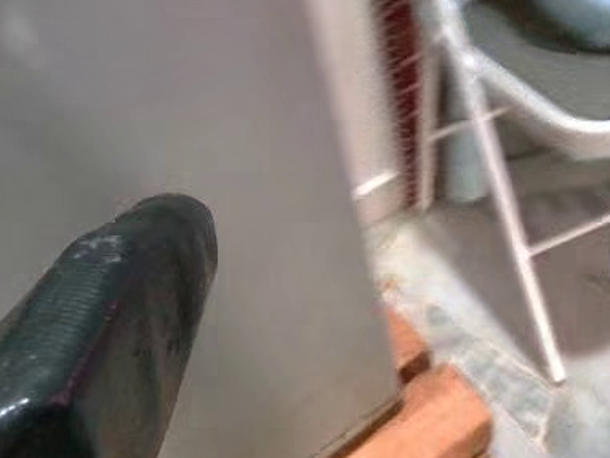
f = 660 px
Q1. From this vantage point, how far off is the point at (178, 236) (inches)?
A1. Approximately 3.5 in.

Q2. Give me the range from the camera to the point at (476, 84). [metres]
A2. I'd say 0.792 m.

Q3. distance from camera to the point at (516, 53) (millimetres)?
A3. I'd estimate 769 mm.

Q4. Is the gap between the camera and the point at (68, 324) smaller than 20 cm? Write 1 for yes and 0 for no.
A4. 1

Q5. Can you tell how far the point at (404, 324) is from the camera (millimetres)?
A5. I'd say 782 mm.

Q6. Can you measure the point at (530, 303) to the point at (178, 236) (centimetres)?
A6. Just about 83.0 cm.

